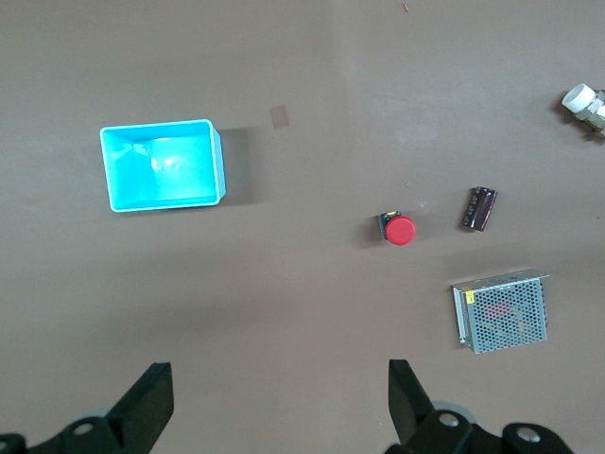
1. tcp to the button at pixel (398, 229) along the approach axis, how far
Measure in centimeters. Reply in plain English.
31.8 centimetres along the approach axis.
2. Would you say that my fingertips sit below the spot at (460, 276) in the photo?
Yes.
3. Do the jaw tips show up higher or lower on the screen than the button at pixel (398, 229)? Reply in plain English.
In the shot, the jaw tips appear lower than the button at pixel (398, 229).
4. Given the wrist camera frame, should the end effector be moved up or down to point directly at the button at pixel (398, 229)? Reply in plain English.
Up, toward the button at pixel (398, 229).
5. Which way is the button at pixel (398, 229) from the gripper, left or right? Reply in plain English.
It's right for the button at pixel (398, 229).
